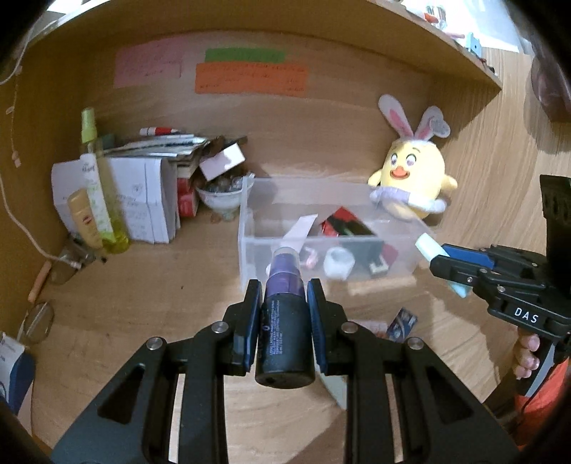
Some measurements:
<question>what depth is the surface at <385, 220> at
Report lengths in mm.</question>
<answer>Along the camera's viewing axis, the surface at <385, 220> is 371 mm out.</answer>
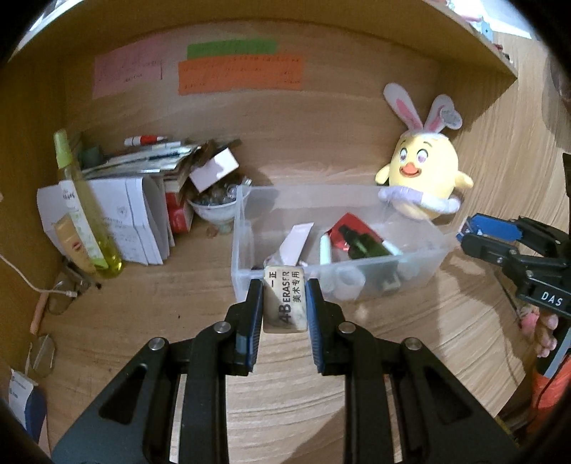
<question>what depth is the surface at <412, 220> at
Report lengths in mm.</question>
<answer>Along the camera's viewing axis, the surface at <412, 220> is 295 mm out.</answer>
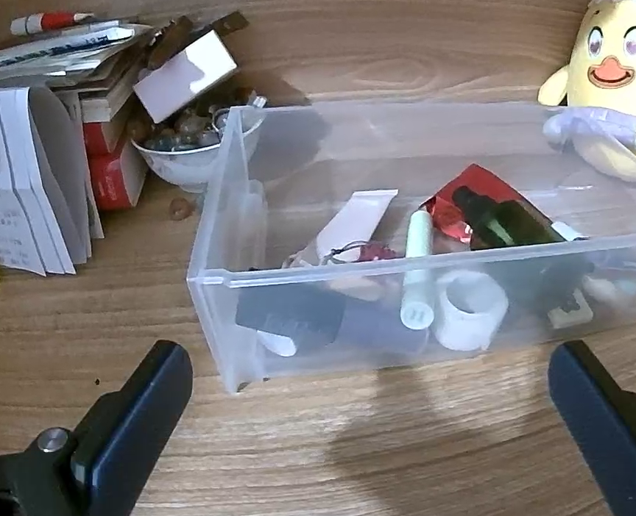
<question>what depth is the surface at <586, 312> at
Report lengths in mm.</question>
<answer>Along the camera's viewing axis, the surface at <586, 312> is 208 mm out.</answer>
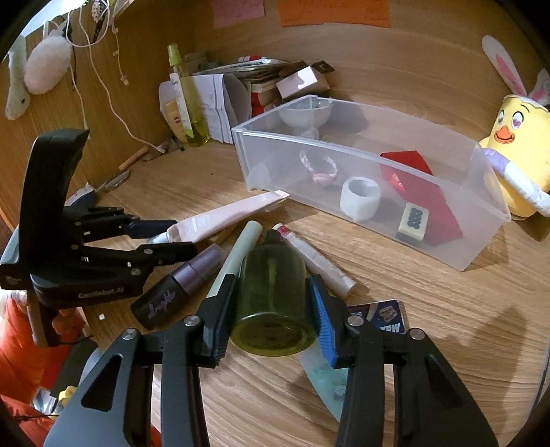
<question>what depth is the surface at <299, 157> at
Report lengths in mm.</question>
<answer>Along the camera's viewing axis, the surface at <299, 157> is 174 mm out.</answer>
